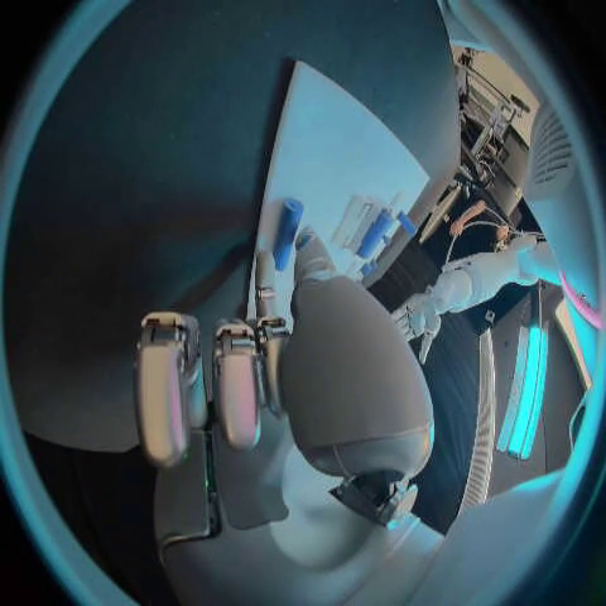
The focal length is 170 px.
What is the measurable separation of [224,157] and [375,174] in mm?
159

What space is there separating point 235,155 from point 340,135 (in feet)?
0.255

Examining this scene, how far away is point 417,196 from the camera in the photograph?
0.298 metres

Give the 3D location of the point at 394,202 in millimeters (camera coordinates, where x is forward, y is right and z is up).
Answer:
(229, 152, 126)

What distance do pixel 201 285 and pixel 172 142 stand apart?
8.8 cm

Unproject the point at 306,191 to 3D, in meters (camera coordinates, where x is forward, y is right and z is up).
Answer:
(0.122, 0.005, 0.069)

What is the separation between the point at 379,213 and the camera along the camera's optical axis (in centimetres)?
18.3

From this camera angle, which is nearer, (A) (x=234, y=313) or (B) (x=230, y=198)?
(B) (x=230, y=198)

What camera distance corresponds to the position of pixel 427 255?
171.0 centimetres

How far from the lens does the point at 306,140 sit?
0.091 m

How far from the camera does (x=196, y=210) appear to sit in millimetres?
81

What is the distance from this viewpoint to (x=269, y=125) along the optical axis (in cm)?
7.3

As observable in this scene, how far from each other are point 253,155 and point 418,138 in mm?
230

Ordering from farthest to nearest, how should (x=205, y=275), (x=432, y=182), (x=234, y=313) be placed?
(x=432, y=182) > (x=234, y=313) > (x=205, y=275)

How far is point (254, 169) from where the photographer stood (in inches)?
3.45

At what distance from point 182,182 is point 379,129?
0.160 m

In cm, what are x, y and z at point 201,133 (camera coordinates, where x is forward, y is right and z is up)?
(5.5, -4.4, 6.1)

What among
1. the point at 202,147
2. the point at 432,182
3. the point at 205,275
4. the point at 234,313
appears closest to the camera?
the point at 202,147

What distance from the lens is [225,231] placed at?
10.5 cm

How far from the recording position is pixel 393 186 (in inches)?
7.84

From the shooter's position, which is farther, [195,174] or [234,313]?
[234,313]

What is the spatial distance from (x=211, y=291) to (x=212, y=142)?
9.5cm
